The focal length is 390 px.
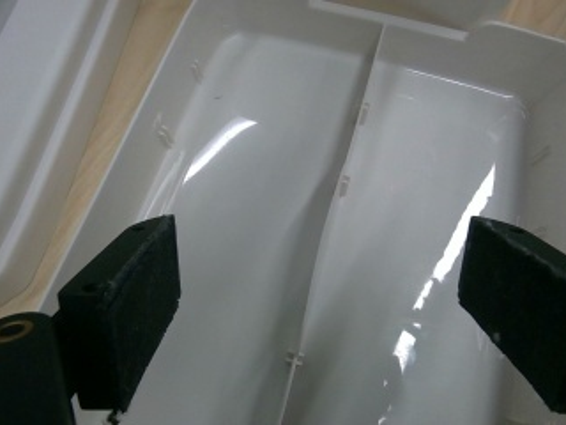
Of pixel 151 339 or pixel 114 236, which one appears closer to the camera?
pixel 151 339

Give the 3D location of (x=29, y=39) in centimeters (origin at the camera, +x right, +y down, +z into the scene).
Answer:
(-11.3, -7.7, 17.1)

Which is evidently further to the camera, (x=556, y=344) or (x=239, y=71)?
(x=239, y=71)

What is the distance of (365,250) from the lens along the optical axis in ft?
0.555

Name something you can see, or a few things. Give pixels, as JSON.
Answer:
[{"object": "clear divided tray", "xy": [336, 204]}]

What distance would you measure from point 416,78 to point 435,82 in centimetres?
1.0

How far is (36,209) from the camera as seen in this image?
0.159 meters

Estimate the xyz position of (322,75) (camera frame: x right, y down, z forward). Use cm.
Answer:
(2.1, -7.1, 19.9)

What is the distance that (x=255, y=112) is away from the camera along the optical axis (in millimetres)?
192

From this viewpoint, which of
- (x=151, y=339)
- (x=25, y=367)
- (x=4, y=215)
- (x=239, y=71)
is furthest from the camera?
(x=239, y=71)

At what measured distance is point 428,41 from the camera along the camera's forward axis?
0.185m

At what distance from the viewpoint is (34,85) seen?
6.44 inches

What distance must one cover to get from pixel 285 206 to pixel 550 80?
13.8 cm

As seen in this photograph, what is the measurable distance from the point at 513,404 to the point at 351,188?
4.26 inches

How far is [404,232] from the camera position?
172mm

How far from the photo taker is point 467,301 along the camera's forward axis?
0.098 metres

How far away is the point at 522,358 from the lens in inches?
3.13

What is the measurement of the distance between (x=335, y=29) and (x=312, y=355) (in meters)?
0.159
